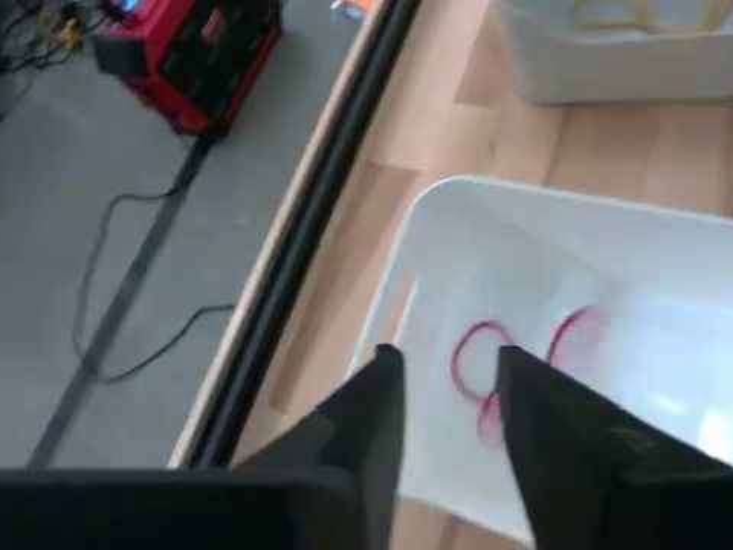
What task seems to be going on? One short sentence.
The gripper seems to be picking up or placing a thin, looped item in a bin.
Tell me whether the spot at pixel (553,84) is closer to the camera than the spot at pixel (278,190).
Yep.
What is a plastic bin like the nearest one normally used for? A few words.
Storing or sorting small items
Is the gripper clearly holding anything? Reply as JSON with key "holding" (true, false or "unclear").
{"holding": "unclear"}
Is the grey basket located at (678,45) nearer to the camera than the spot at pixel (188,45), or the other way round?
The grey basket located at (678,45).
